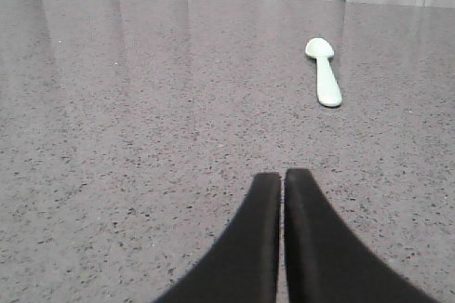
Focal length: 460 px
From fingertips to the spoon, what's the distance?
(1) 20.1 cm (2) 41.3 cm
2
